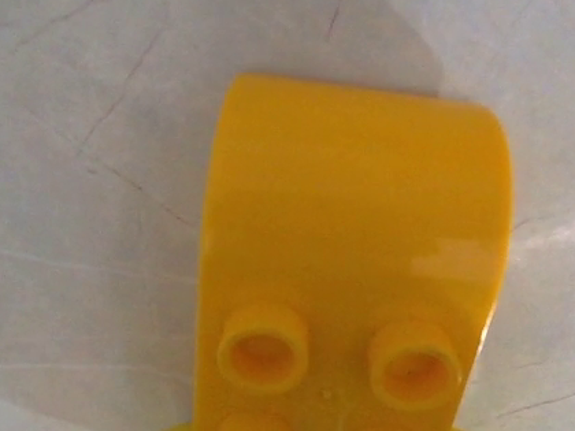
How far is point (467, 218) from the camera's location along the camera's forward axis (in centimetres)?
5.4

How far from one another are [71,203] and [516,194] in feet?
0.198

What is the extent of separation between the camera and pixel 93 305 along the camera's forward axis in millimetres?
81

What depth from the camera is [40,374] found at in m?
0.086

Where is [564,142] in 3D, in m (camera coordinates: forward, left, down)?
(0.069, -0.036, -0.009)

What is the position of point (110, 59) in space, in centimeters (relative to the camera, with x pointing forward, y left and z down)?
(6.6, 2.1, -1.9)

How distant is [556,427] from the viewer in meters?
0.090

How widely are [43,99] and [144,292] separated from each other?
0.030m

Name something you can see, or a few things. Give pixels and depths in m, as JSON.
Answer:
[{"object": "yellow lego", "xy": [353, 262], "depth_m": 0.055}]

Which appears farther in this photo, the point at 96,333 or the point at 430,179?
the point at 96,333

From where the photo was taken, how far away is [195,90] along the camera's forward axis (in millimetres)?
67

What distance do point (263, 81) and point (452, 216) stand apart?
26mm

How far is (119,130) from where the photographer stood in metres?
0.070

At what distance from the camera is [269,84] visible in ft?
0.203

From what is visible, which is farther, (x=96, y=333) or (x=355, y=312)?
(x=96, y=333)

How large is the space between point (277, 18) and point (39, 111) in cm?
3.2

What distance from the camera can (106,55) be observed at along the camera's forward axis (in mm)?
66
